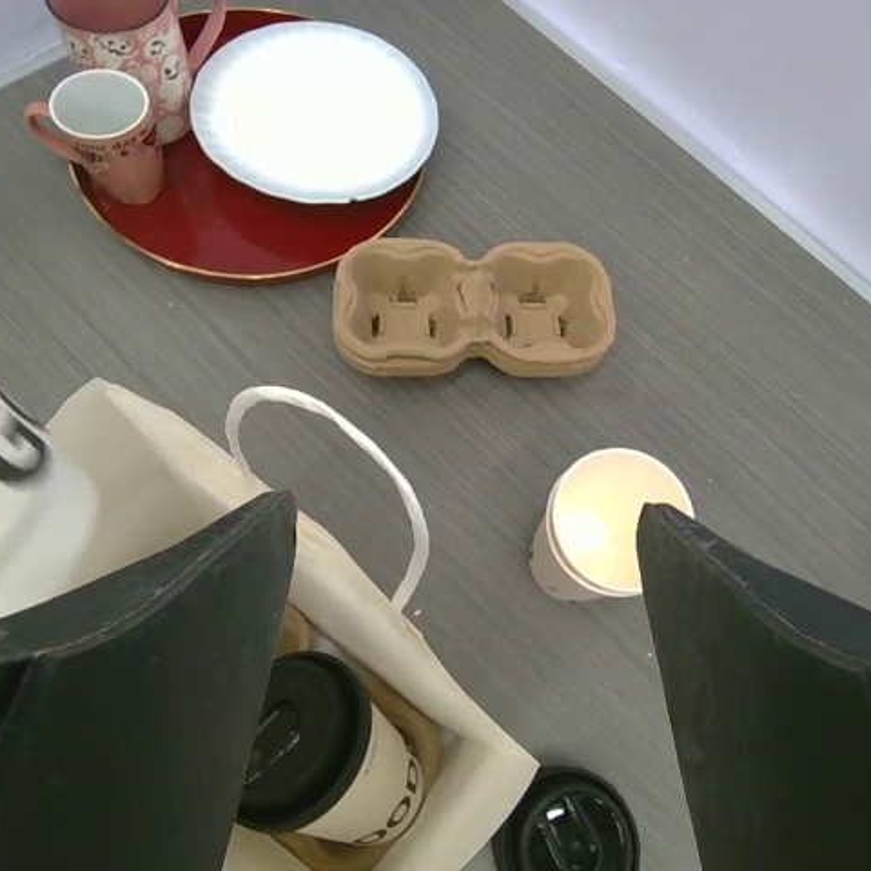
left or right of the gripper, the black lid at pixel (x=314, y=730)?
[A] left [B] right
[A] left
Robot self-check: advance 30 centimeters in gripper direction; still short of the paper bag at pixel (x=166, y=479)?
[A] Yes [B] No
[B] No
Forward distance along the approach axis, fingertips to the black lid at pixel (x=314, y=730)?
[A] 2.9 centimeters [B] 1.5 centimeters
[A] 2.9 centimeters
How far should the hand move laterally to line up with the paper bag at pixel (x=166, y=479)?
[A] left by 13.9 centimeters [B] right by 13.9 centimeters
[A] left by 13.9 centimeters
